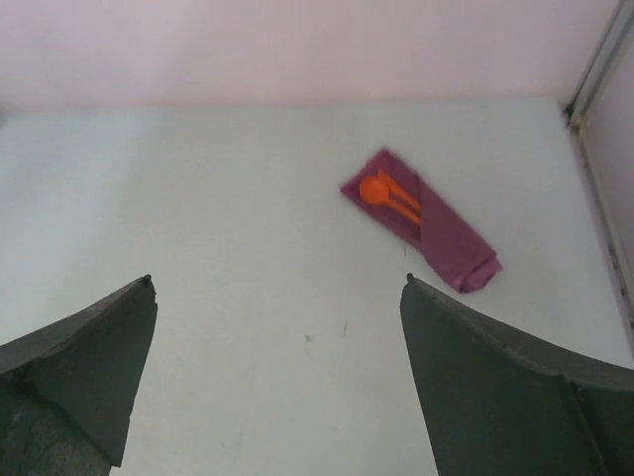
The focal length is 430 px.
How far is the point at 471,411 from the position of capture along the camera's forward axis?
0.325 ft

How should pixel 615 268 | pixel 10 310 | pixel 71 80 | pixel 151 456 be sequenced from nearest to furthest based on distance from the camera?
pixel 151 456 < pixel 615 268 < pixel 10 310 < pixel 71 80

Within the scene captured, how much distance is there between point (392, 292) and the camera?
1.876 feet

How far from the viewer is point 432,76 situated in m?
0.724

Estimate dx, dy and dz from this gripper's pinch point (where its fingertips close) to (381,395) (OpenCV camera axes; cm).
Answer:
(8.8, 16.4, 34.9)

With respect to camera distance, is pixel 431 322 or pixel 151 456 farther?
pixel 151 456

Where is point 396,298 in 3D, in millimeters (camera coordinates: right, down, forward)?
(102, 79, 564)

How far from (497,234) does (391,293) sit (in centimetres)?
17.0

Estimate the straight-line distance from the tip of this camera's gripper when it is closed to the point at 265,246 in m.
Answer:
0.481

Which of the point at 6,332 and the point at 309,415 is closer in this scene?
the point at 309,415

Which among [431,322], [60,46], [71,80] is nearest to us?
[431,322]

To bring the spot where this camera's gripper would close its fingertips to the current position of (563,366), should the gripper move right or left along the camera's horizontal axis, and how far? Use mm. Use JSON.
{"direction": "right", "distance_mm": 58}

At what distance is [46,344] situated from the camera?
0.083 meters

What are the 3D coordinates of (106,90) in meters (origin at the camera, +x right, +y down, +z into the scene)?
(-0.417, -0.292, 0.810)

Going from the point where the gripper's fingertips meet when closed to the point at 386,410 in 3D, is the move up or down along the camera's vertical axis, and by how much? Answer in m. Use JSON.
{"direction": "down", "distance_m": 0.177}

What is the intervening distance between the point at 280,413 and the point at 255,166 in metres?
0.401

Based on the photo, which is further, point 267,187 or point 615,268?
point 267,187

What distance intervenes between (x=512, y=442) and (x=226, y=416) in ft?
1.549

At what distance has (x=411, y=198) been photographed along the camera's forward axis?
2.051 ft

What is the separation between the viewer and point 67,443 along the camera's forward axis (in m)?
0.084

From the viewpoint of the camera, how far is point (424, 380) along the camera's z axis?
12.9 cm

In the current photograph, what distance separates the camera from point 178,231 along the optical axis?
65.7 centimetres

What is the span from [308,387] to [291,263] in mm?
174

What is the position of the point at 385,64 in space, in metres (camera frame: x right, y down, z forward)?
(0.112, -0.285, 0.714)

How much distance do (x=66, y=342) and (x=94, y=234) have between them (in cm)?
66.4

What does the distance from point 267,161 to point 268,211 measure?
0.356 ft

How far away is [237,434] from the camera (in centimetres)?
48.5
